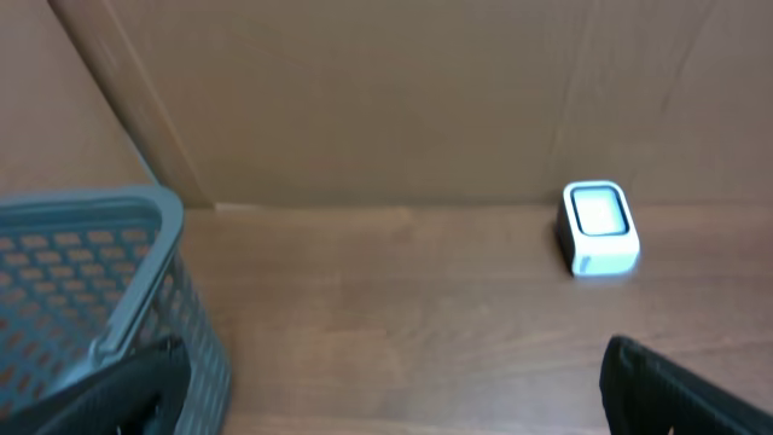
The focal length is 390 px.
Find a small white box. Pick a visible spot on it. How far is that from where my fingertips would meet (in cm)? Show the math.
Where the fingertips would meet: at (384, 357), depth: about 9.5 cm
Small white box: at (594, 222), depth: about 57.0 cm
Ahead = object depth - fingertip depth = 57.0 - 9.5 = 47.5 cm
Right of the fingertips: about 30.3 cm
Down from the fingertips: about -2.7 cm
Total distance = sqrt(ahead^2 + right^2 + down^2) = sqrt(47.5^2 + 30.3^2 + (-2.7)^2) = 56.4 cm
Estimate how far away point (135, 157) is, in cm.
76.8
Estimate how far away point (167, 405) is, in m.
0.076
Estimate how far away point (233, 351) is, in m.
0.551
